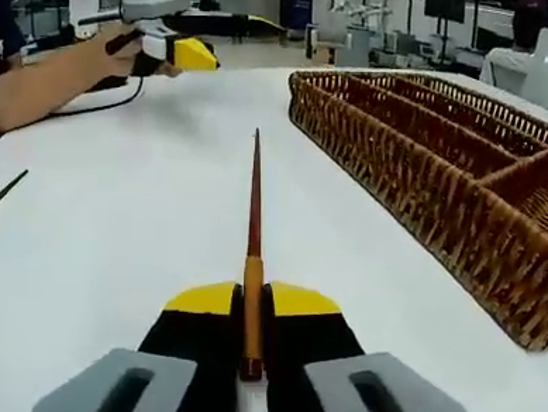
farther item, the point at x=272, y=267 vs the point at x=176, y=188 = The point at x=176, y=188
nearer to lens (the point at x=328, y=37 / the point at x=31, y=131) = The point at x=31, y=131
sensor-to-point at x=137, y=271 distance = 14 centimeters
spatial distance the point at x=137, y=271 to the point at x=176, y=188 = 8 centimeters
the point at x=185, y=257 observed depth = 16 centimeters
